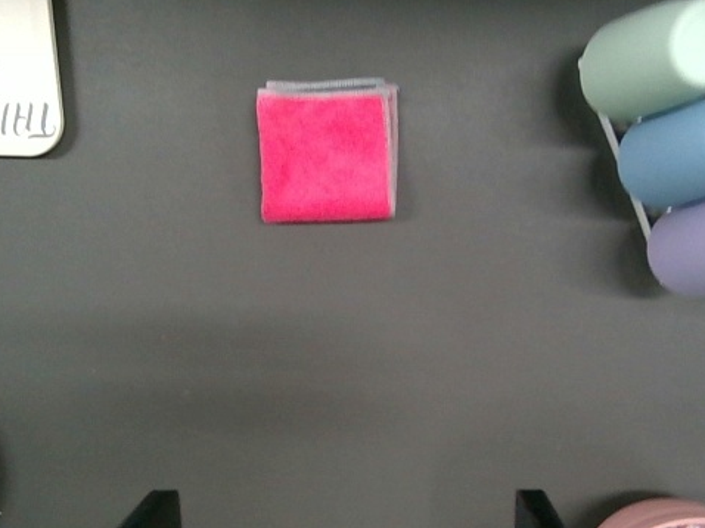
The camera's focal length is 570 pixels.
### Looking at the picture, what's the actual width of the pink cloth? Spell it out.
One hundred nineteen millimetres.

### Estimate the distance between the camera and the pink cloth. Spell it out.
Four hundred ninety-five millimetres.

